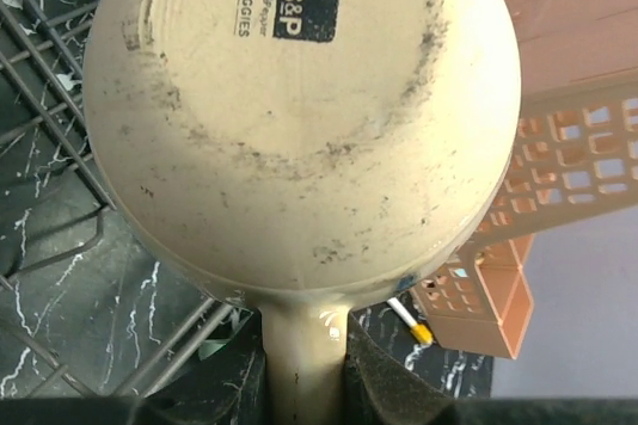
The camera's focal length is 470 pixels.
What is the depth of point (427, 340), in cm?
53.1
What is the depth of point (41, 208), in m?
0.250
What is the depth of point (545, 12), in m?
0.363
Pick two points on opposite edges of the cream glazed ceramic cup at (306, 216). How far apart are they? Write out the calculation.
Physical size ≈ 7.4 cm
Endpoints: (126, 216), (483, 216)
Apparent size = 483 - 126 = 357 px
